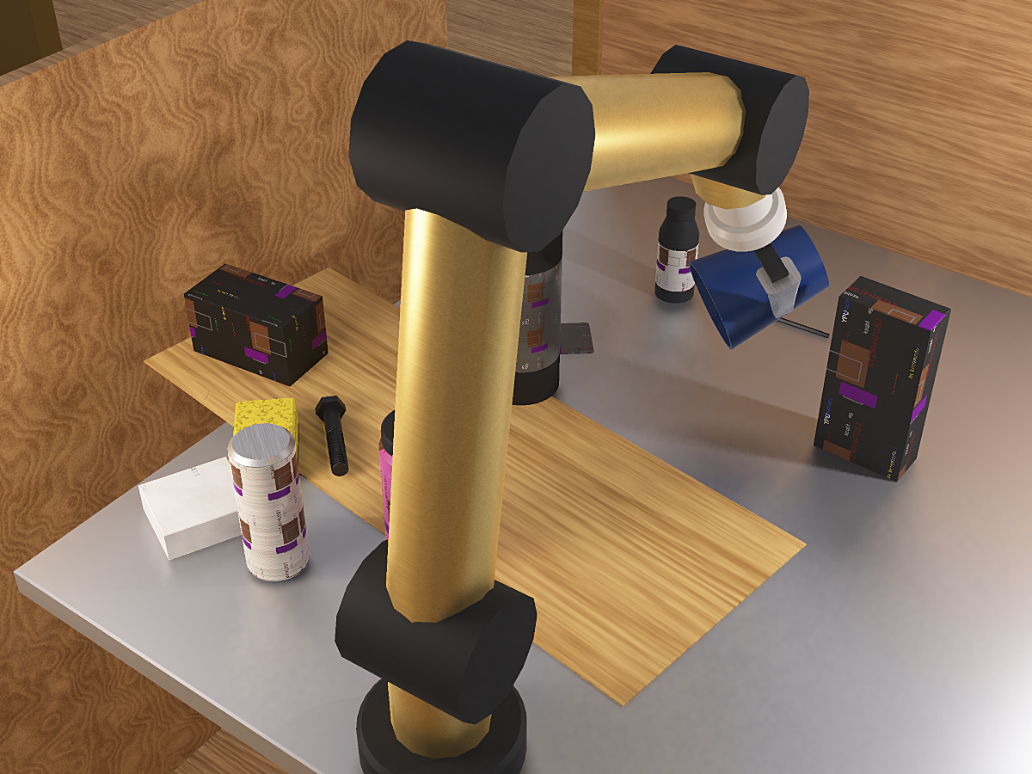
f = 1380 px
Is the camera more than 60 centimeters away from the surface at 510,724?
=> yes
Is the camera more than 70 centimeters away from the box at 257,323?
=> yes
Is the camera more than 300 centimeters away from the bottle at 677,251?
=> no
Is the camera more than 50 centimeters away from the bolt at 334,432?
=> yes
Is the camera more than 46 centimeters away from the surface at 530,168?
=> yes
Is the camera more than 200 centimeters away from the surface at 828,415?
=> no
farther from camera: the surface at 363,684 than the surface at 625,424?
=> no
Give me the depth of the surface at 450,746.
=> about 96.2 centimeters
